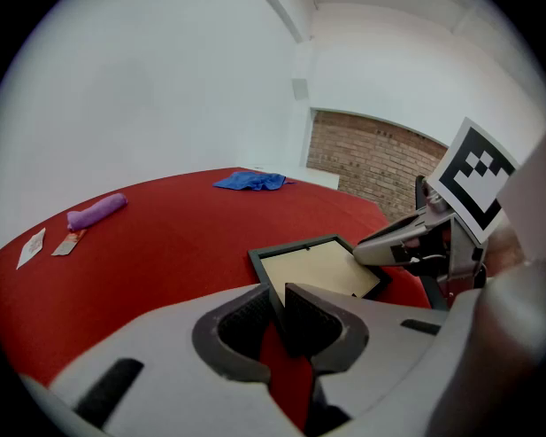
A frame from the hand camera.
foreground pick, the surface at (319, 174) vs the surface at (180, 158): the surface at (180, 158)
foreground pick, the surface at (246, 247) vs the surface at (253, 188): the surface at (246, 247)
foreground pick, the surface at (233, 182) vs the surface at (288, 207): the surface at (288, 207)
the surface at (340, 315) range from camera: 5.7 centimeters
the surface at (233, 182)–the surface at (319, 174) distance: 83.3 centimeters
